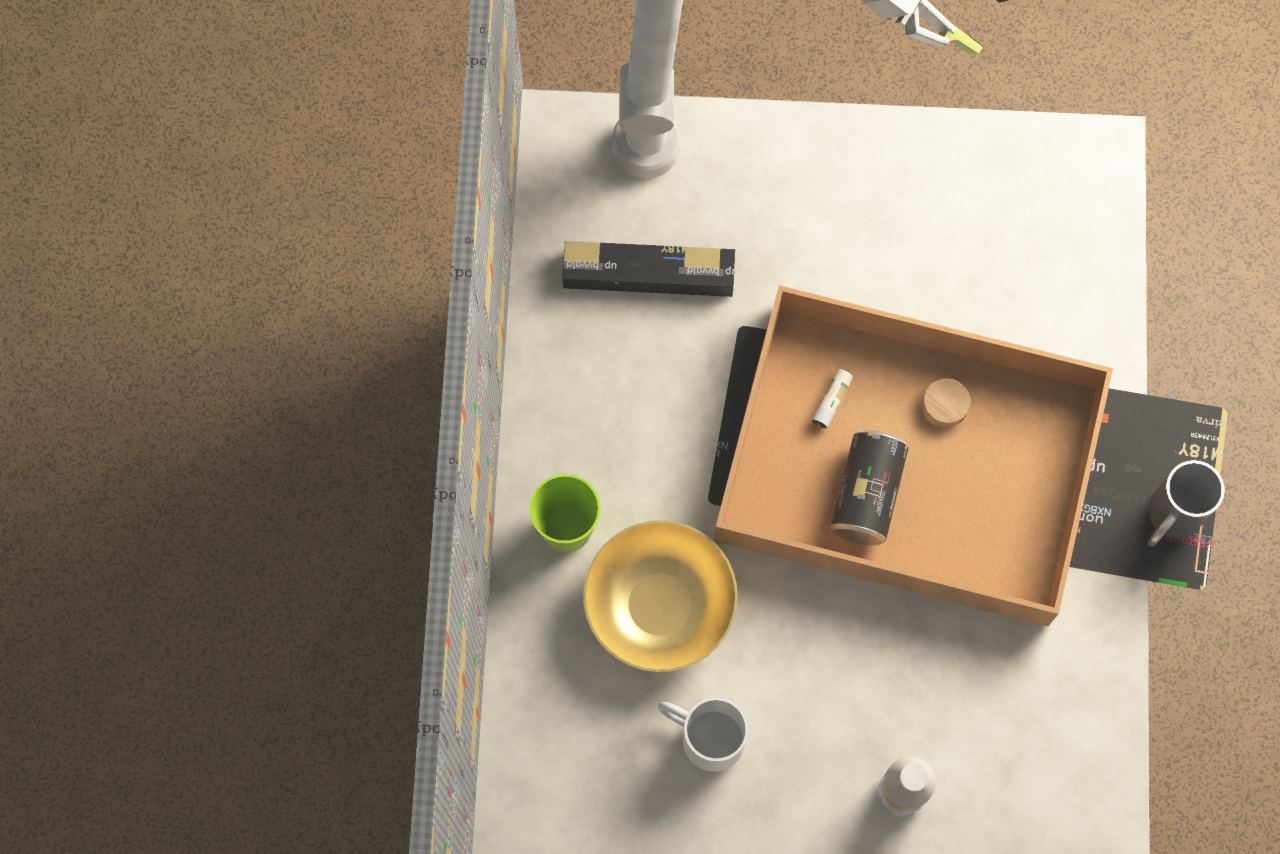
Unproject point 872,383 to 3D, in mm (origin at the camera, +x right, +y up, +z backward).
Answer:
(277, 52, -2979)

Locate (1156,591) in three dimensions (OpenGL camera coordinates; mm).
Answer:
(762, -243, -3696)

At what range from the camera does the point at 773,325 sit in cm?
292.3

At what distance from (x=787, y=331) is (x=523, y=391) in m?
0.324

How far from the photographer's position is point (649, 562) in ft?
9.568

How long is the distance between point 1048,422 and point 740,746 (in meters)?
0.550

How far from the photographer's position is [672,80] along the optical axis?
2909 millimetres

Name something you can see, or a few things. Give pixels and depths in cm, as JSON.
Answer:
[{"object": "battery", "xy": [832, 398], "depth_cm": 295.3}, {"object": "bottle", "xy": [906, 786], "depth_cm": 272.7}]

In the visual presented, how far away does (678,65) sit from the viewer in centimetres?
391.9

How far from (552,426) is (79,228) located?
3.936 feet

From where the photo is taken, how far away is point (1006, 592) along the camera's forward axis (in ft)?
9.554

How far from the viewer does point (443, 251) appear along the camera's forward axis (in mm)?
3838

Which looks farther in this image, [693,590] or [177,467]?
[177,467]

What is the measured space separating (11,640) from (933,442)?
148.8 cm

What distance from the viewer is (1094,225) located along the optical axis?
3035 mm

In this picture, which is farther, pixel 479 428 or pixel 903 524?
pixel 903 524

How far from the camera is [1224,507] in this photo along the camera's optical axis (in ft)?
12.238

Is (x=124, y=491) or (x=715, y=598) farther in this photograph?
(x=124, y=491)
